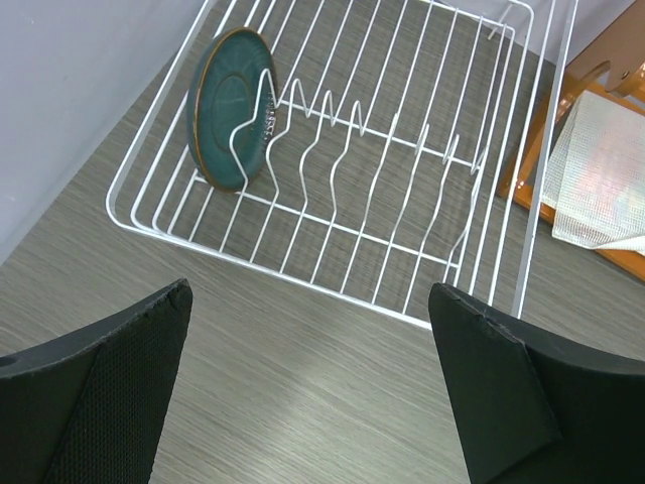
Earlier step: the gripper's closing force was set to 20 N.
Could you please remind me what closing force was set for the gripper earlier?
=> 20 N
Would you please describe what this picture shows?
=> A dark teal plate stands in a white wire dish rack on a grey wood-grain surface, with two dark gripper fingers in the foreground and a cloth on a brown wooden object at the right.
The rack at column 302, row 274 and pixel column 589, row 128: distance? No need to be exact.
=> 34 cm.
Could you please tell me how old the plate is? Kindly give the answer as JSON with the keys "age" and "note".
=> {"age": null, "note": "The plate's age can't be told from the photo."}
